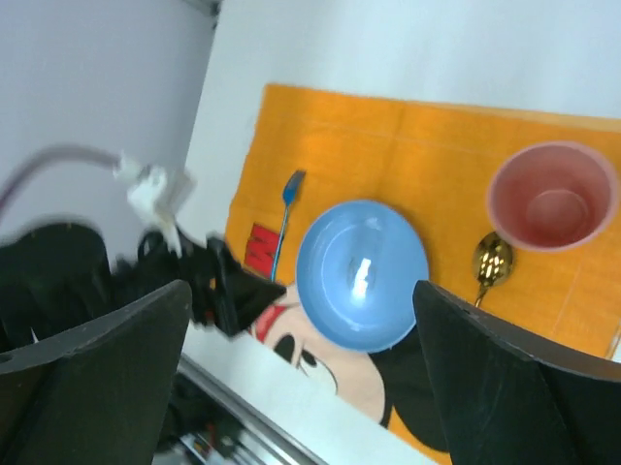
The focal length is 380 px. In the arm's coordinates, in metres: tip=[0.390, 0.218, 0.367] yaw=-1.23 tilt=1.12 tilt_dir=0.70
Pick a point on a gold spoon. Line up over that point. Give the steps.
Gold spoon: pixel (492, 259)
Where the gripper would land: (484, 287)
Offset right in the image ~ 0.015 m
Offset up in the image ~ 0.030 m
Image right, in the arm's axes = (cos(yaw), sin(yaw)) = (cos(-1.23), sin(-1.23)) = (0.334, -0.942)
Image up, in the arm's axes = (-sin(yaw), cos(yaw)) = (0.942, 0.334)
Move = offset right * image right + offset up * image up = 0.015 * (0.334, -0.942) + 0.030 * (0.942, 0.334) = (0.033, -0.004) m
Goal = tip + move = (0.390, 0.218) + (0.033, -0.004) = (0.423, 0.214) m
Length of the move = sqrt(0.033**2 + (-0.004)**2) = 0.033 m
Lined up before moving (within 0.02 m)? 0.033 >= 0.02, so no
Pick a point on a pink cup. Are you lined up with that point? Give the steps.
Pink cup: pixel (553, 194)
Where the gripper would land: (484, 287)
Offset right in the image ~ 0.075 m
Offset up in the image ~ 0.097 m
Image right, in the arm's axes = (cos(yaw), sin(yaw)) = (cos(-1.23), sin(-1.23)) = (0.334, -0.942)
Image up, in the arm's axes = (-sin(yaw), cos(yaw)) = (0.942, 0.334)
Move = offset right * image right + offset up * image up = 0.075 * (0.334, -0.942) + 0.097 * (0.942, 0.334) = (0.116, -0.038) m
Goal = tip + move = (0.390, 0.218) + (0.116, -0.038) = (0.506, 0.180) m
Length of the move = sqrt(0.116**2 + (-0.038)**2) = 0.122 m
Lined up (within 0.02 m)? 0.122 >= 0.02, so no
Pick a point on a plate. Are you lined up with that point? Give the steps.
Plate: pixel (361, 263)
Where the gripper would land: (484, 287)
Offset right in the image ~ -0.156 m
Offset up in the image ~ 0.032 m
Image right, in the arm's axes = (cos(yaw), sin(yaw)) = (cos(-1.23), sin(-1.23)) = (0.334, -0.942)
Image up, in the arm's axes = (-sin(yaw), cos(yaw)) = (0.942, 0.334)
Move = offset right * image right + offset up * image up = -0.156 * (0.334, -0.942) + 0.032 * (0.942, 0.334) = (-0.022, 0.158) m
Goal = tip + move = (0.390, 0.218) + (-0.022, 0.158) = (0.368, 0.376) m
Length of the move = sqrt((-0.022)**2 + 0.158**2) = 0.160 m
Lined up (within 0.02 m)? 0.160 >= 0.02, so no
